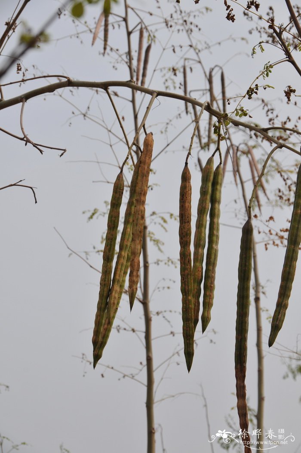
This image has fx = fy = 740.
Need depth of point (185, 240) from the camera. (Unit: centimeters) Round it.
Depth: 118 centimeters.
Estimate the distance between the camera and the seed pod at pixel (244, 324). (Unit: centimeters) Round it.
Roughly 119 centimeters.
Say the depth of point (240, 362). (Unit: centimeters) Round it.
Close to 118 centimeters.
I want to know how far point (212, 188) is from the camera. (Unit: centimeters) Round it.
About 128 centimeters.
